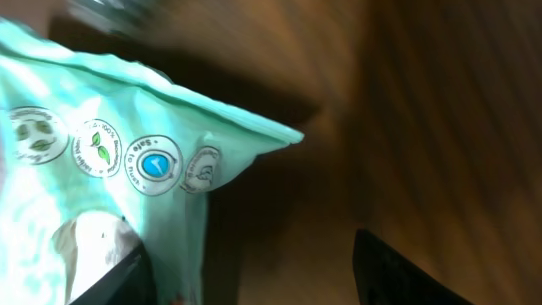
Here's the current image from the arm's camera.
Input: Which is at less depth: the spot at [100, 134] or the spot at [438, 232]? Use a full sentence.
Output: Looking at the spot at [100, 134] and the spot at [438, 232], what sits nearer the lens is the spot at [100, 134].
Input: distance camera the spot at [499, 21]
Use a full sentence.
Output: Seen from the camera, the spot at [499, 21] lies at a depth of 11.8 centimetres.
Input: Depth estimate for the spot at [509, 103], please. Use a full sentence.
Output: The spot at [509, 103] lies at roughly 12.6 centimetres from the camera.
Input: Quick one: the spot at [256, 101] or the spot at [537, 225], which is farther out from the camera? Use a full sentence.
Output: Of the two, the spot at [537, 225] and the spot at [256, 101], the farther is the spot at [537, 225].
